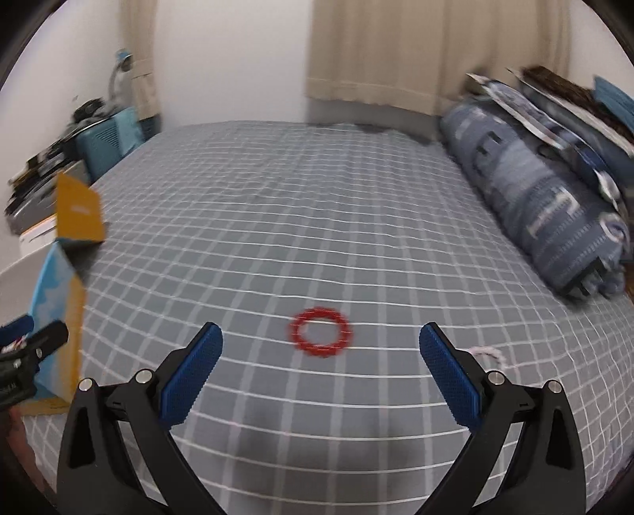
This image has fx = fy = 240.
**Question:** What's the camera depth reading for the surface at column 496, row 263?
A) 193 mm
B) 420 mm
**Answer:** B

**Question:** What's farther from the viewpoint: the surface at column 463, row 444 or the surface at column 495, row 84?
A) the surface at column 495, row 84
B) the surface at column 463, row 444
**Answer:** A

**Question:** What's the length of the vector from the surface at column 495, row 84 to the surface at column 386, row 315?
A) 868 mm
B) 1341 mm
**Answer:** A

